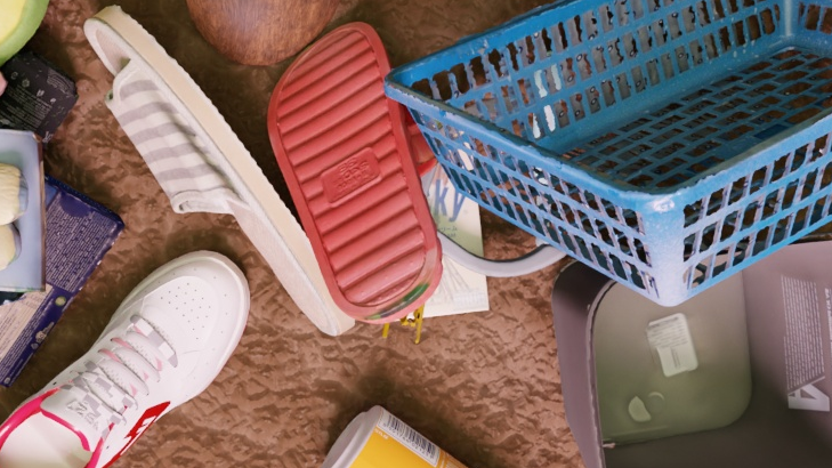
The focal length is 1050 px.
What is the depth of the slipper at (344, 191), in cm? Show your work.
Opposite edges: (310, 45), (411, 313)
Physical size parallel to the image plane ≈ 19.0 cm
Apparent size = sqrt((411 - 310)^2 + (313 - 45)^2) = 286 px
Distance from the camera = focal length * physical size / apparent size = 1050 * 19.0 / 286 = 69.8 cm
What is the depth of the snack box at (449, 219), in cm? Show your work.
Opposite edges: (406, 111), (426, 317)
Physical size parallel to the image plane ≈ 15.2 cm
Apparent size = sqrt((426 - 406)^2 + (317 - 111)^2) = 207 px
Distance from the camera = focal length * physical size / apparent size = 1050 * 15.2 / 207 = 77.1 cm
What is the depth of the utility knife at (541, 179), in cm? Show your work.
Opposite edges: (550, 65), (541, 245)
Physical size parallel to the image plane ≈ 13.3 cm
Apparent size = sqrt((550 - 541)^2 + (245 - 65)^2) = 180 px
Distance from the camera = focal length * physical size / apparent size = 1050 * 13.3 / 180 = 77.6 cm
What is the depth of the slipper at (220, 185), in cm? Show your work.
Opposite edges: (103, 8), (332, 335)
Physical size parallel to the image plane ≈ 27.4 cm
Apparent size = sqrt((332 - 103)^2 + (335 - 8)^2) = 399 px
Distance from the camera = focal length * physical size / apparent size = 1050 * 27.4 / 399 = 72.1 cm
